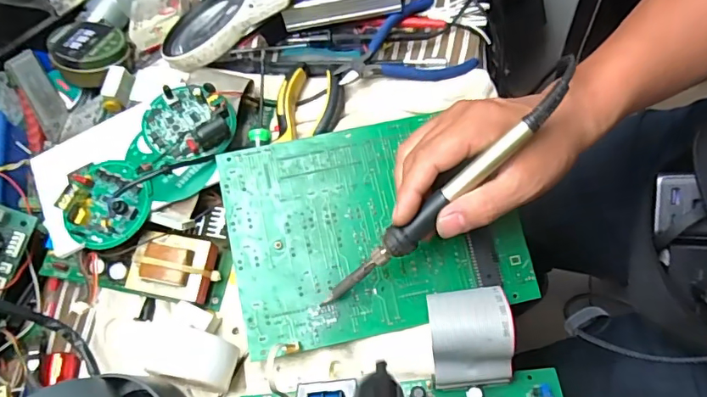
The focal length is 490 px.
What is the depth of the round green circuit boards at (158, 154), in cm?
38.4
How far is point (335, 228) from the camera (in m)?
0.36
